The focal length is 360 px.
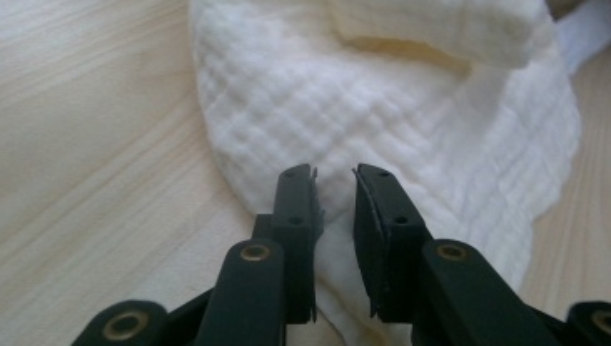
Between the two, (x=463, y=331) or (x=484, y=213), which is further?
(x=484, y=213)

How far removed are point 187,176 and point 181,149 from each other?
0.43 inches

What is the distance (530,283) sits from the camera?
0.392 feet

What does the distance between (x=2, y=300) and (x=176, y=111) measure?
0.245 feet

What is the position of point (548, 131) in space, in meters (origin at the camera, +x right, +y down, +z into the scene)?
(0.105, -0.018, 0.157)

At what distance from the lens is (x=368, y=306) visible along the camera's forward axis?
8.6 centimetres

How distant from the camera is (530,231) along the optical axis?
121 millimetres

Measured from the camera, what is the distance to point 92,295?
95 mm

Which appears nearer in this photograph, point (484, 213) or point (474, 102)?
point (484, 213)

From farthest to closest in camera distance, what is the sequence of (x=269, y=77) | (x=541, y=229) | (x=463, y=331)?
(x=541, y=229), (x=269, y=77), (x=463, y=331)

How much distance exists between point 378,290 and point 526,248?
0.07 m

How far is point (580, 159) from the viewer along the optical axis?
16.4 cm

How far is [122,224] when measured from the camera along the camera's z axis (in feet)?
0.35

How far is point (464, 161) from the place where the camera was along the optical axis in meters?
0.12

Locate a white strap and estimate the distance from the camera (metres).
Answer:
(585,27), 0.214 metres

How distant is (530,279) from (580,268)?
0.091ft

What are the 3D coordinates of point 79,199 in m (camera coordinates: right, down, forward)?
(-0.068, 0.008, 0.106)

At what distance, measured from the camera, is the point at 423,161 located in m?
0.11
